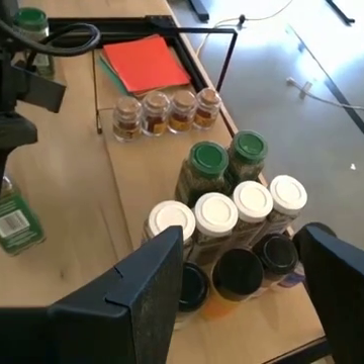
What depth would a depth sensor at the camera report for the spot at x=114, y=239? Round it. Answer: Looks like 0.5 meters.
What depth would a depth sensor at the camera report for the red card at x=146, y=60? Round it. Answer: Looks like 0.6 meters.
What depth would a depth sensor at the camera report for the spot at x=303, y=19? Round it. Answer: Looks like 2.6 meters.
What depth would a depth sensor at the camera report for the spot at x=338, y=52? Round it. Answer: Looks like 2.4 meters.
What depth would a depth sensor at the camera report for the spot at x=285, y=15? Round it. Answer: Looks like 2.6 meters.
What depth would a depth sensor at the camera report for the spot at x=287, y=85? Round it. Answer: Looks like 2.1 meters.
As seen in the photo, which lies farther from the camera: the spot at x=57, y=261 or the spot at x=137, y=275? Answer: The more distant is the spot at x=57, y=261.
